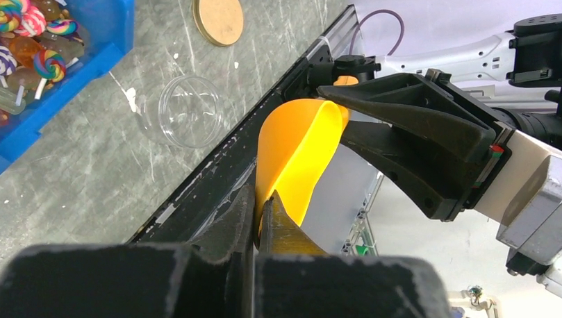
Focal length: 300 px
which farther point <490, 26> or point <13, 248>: Point <490, 26>
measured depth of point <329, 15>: 0.674 metres
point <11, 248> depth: 0.263 metres
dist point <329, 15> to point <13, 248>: 0.675 metres
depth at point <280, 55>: 0.545 metres
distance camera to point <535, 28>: 0.414 metres
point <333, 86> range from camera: 0.246 metres
